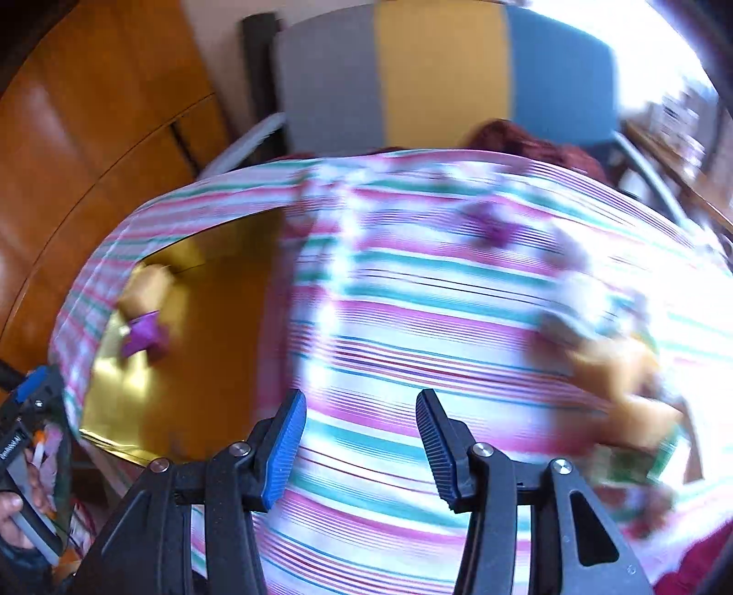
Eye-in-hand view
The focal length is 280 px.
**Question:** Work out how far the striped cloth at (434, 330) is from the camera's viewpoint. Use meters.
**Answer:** roughly 0.234 meters

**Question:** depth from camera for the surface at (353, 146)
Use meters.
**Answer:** roughly 0.803 meters

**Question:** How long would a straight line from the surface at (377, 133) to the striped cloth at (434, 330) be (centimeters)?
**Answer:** roughly 78.4 centimeters

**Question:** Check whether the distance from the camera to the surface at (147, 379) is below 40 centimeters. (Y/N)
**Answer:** Y

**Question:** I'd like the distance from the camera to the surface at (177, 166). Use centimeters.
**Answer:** roughly 87.2 centimeters

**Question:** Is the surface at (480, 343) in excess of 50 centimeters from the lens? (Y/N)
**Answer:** N

